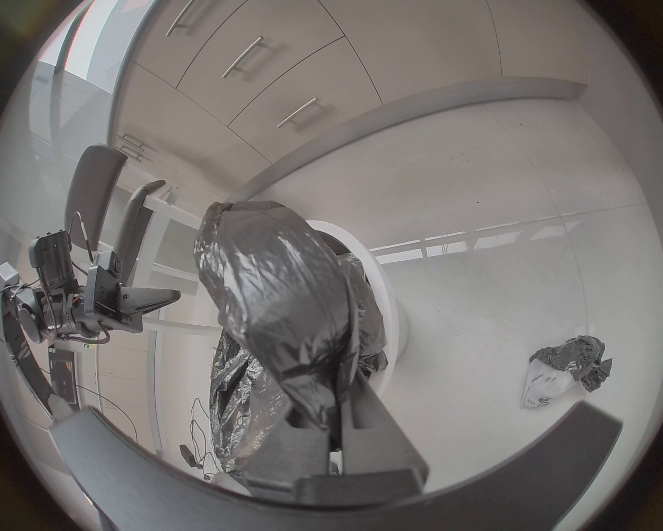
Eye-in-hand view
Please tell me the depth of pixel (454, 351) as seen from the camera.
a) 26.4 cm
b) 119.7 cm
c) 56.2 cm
a
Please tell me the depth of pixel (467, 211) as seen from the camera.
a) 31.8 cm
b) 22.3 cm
a
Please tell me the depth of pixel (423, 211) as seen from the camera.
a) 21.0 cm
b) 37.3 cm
b
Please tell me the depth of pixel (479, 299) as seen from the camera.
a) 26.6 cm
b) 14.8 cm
a
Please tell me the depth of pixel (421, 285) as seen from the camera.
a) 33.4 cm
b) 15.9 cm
a
